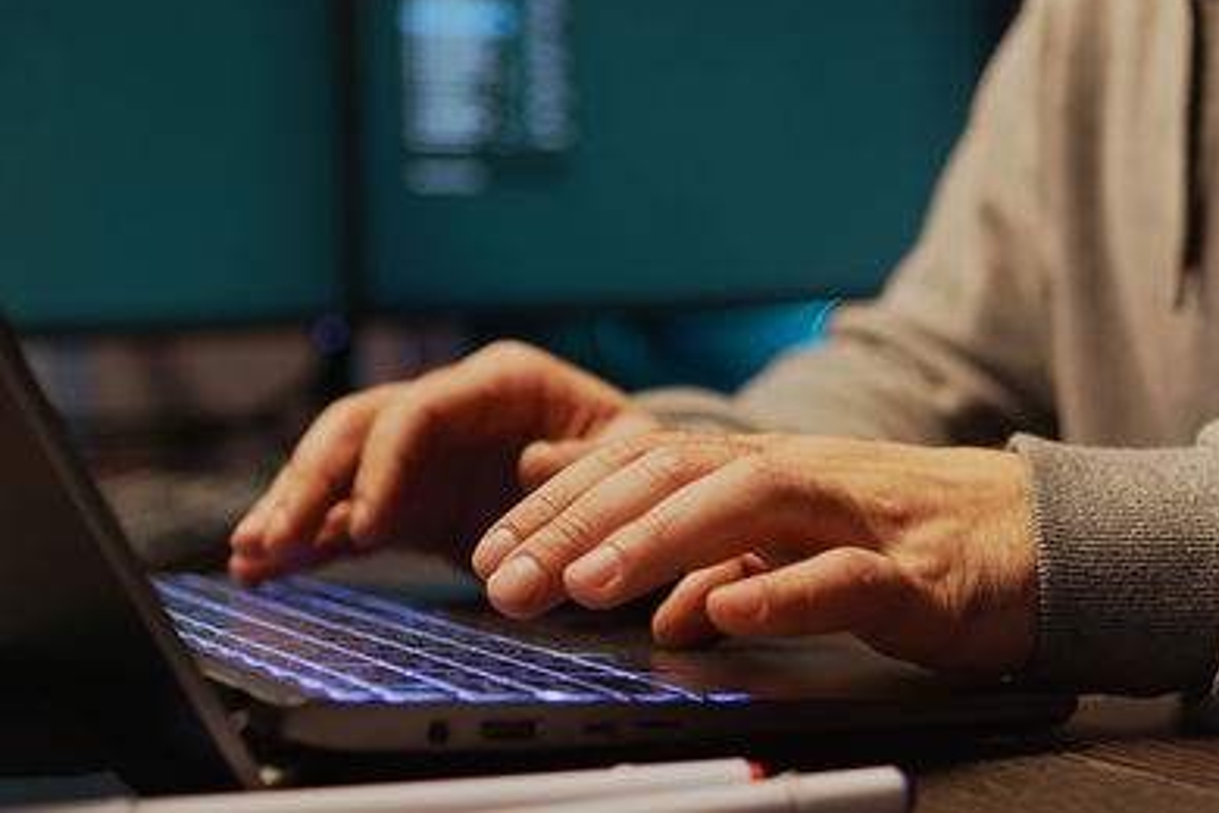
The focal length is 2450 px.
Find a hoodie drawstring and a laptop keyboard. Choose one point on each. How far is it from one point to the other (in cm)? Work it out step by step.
Hoodie drawstring: at (1192, 157), depth ≈ 122.0 cm
Laptop keyboard: at (392, 651), depth ≈ 77.6 cm
Offset in the image plane ≈ 38.2 cm
Depth offset = 122.0 - 77.6 = 44.4 cm
Total distance = √(offset in the image plane² + depth offset²) = √(38.2² + 44.4²) = 58.6 cm
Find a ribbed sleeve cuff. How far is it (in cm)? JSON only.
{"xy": [1129, 567], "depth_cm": 78.7}
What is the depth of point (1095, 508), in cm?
79.8
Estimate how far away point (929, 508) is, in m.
0.797
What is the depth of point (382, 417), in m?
1.011
